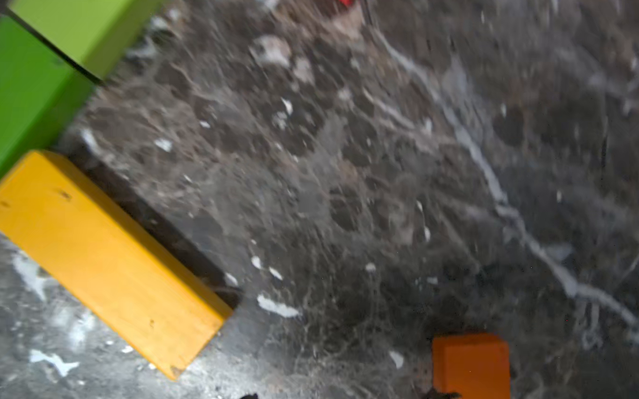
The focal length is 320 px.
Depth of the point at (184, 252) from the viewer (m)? 0.136 m
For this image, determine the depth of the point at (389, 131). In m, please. 0.143 m
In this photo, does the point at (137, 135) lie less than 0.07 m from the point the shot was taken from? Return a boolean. False
